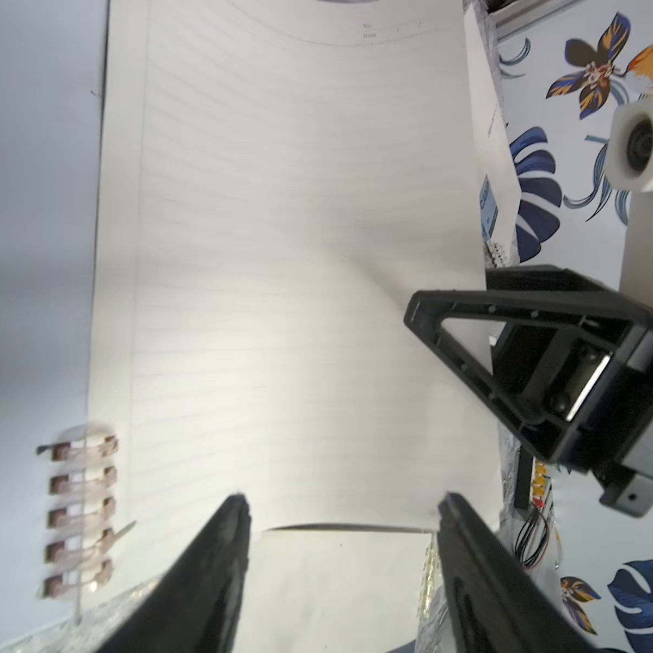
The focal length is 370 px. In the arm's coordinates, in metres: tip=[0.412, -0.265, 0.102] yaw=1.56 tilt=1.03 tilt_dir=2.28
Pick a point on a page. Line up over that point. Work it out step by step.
Page: pixel (288, 155)
Spot straight below the gripper: (180, 459)
Offset right in the image ≈ 0.044 m
Offset up in the image ≈ 0.139 m
Image right, in the arm's axes = (cos(yaw), sin(yaw)) = (cos(1.56), sin(1.56)) = (0.011, 1.000)
Image up, in the arm's axes = (-sin(yaw), cos(yaw)) = (-1.000, 0.011)
Move = offset right * image right + offset up * image up = 0.044 * (0.011, 1.000) + 0.139 * (-1.000, 0.011) = (-0.139, 0.046) m
New position = tip + move = (0.412, -0.265) + (-0.139, 0.046) = (0.273, -0.219) m
Distance to move = sqrt((-0.139)^2 + 0.046^2) = 0.146 m
Already lined up (within 0.02 m)? 0.146 >= 0.02, so no
